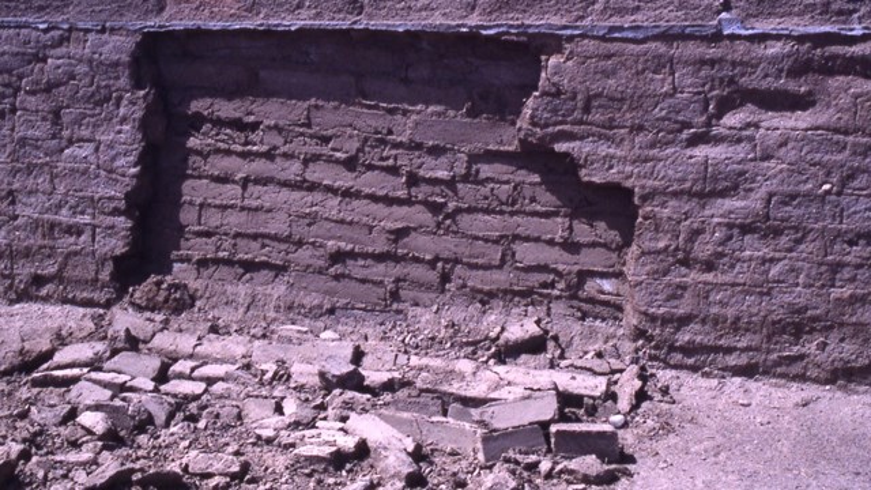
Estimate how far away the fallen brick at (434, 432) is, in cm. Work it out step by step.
Edge pixels: (375, 414), (479, 437)
Actual size ~ 40.0 cm
Apparent size = sqrt((479 - 375)**2 + (437 - 414)**2) = 107 px
Focal length ~ 1230 px
Distance = focal length * actual size / apparent size = 1230 * 40.0 / 107 = 459.8 cm
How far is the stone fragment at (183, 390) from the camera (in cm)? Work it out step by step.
Edge pixels: (160, 386), (205, 392)
Actual size ~ 18.4 cm
Apparent size = sqrt((205 - 160)**2 + (392 - 386)**2) = 45 px
Distance = focal length * actual size / apparent size = 1230 * 18.4 / 45 = 502.9 cm
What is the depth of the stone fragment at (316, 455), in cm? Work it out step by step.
Edge pixels: (293, 452), (339, 455)
Actual size ~ 16.6 cm
Apparent size = sqrt((339 - 293)**2 + (455 - 452)**2) = 46 px
Distance = focal length * actual size / apparent size = 1230 * 16.6 / 46 = 443.9 cm
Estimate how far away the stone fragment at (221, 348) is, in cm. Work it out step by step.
Edge pixels: (195, 346), (250, 351)
Actual size ~ 23.8 cm
Apparent size = sqrt((250 - 195)**2 + (351 - 346)**2) = 55 px
Distance = focal length * actual size / apparent size = 1230 * 23.8 / 55 = 532.3 cm
